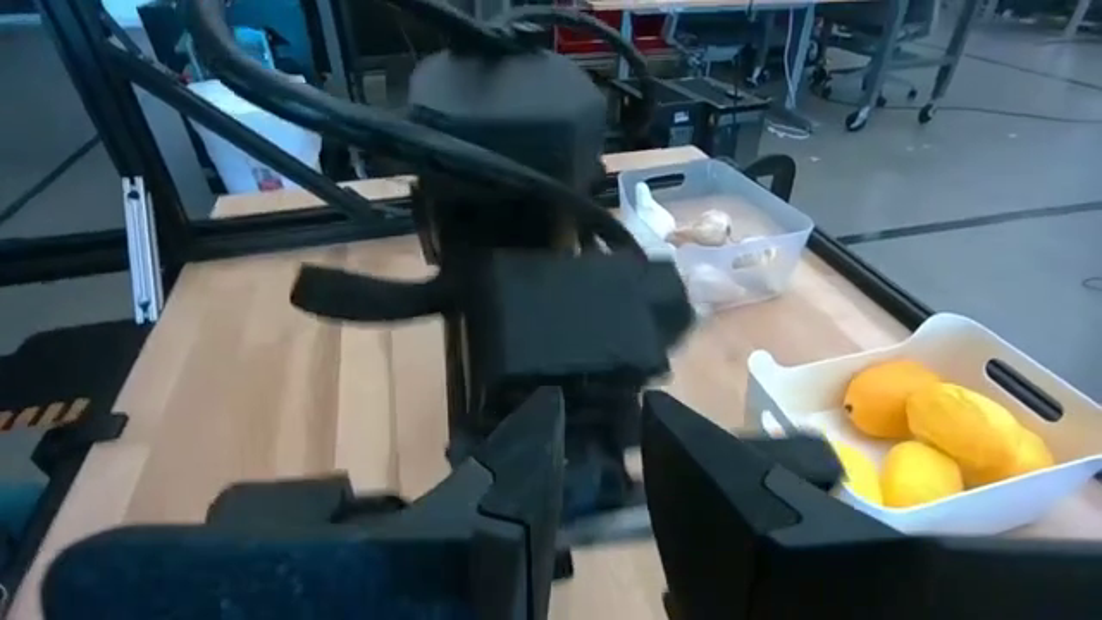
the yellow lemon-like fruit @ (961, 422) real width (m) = 0.042
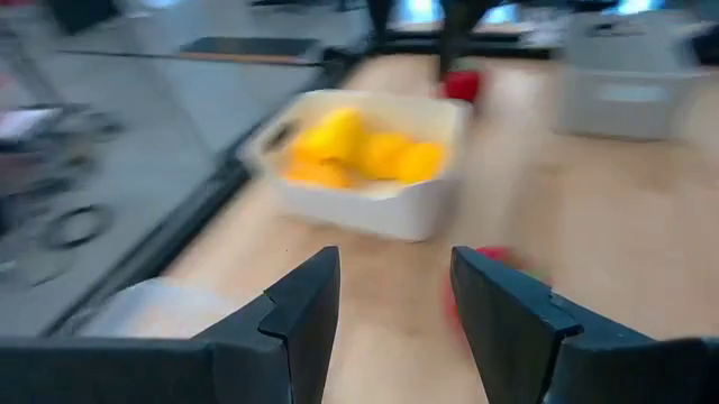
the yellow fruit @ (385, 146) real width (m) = 0.038
